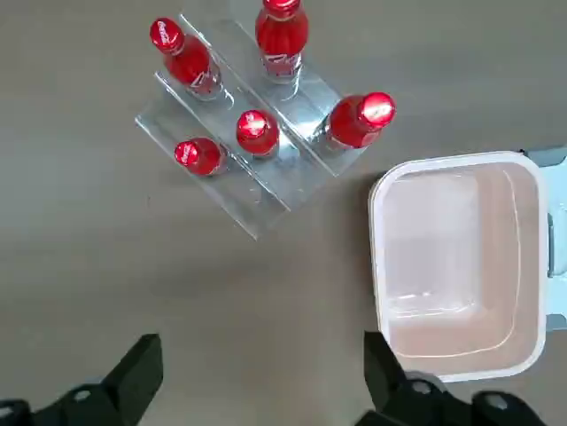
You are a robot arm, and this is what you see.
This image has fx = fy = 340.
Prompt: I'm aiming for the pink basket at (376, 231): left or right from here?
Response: right

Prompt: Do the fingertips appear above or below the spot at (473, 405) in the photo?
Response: above

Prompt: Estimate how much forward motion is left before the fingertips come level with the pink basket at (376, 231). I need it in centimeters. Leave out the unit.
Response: 31.7

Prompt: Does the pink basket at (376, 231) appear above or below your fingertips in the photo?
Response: above

